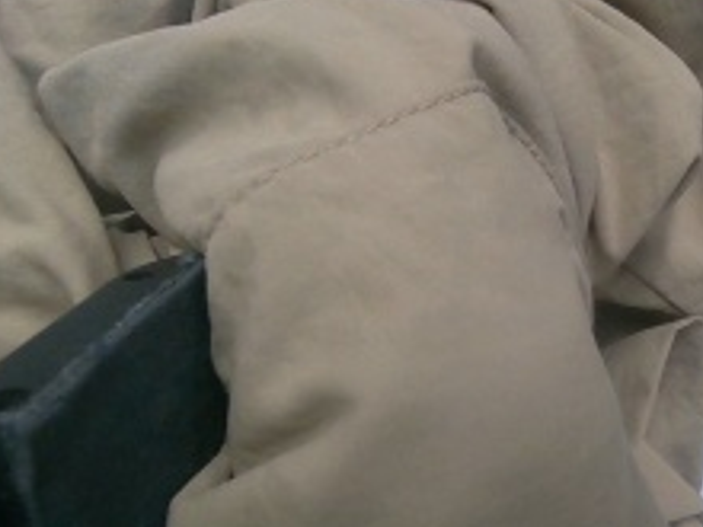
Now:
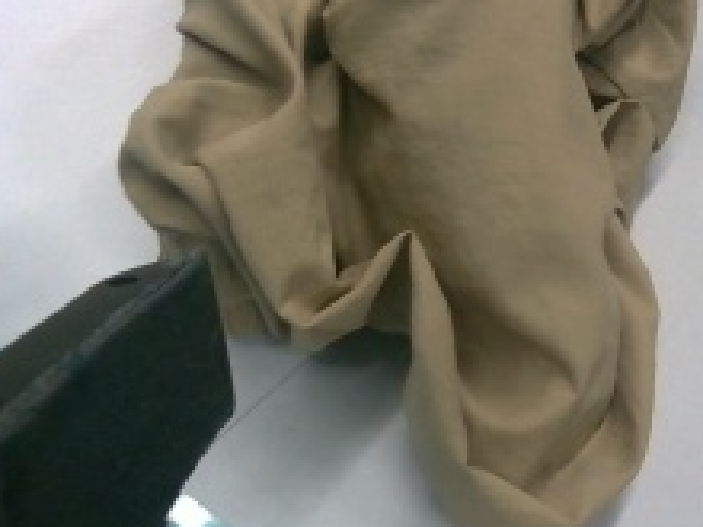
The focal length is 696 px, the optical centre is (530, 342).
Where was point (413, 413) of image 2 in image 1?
out of view
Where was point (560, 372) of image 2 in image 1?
out of view
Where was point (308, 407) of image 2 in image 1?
out of view
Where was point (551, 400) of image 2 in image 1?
out of view
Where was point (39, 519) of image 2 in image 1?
on the gripper
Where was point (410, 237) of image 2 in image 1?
out of view
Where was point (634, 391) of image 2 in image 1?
out of view
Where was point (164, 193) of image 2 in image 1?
out of view
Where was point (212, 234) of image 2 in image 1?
out of view
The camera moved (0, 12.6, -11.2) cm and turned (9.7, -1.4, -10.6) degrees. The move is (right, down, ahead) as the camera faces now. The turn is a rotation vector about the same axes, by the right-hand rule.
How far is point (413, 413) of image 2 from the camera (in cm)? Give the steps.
Match in image 1: out of view, so can't triangulate
Depth by eye: about 18.5 cm
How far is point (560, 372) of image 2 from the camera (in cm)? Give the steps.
Match in image 1: out of view, so can't triangulate
Depth by eye: about 18.5 cm
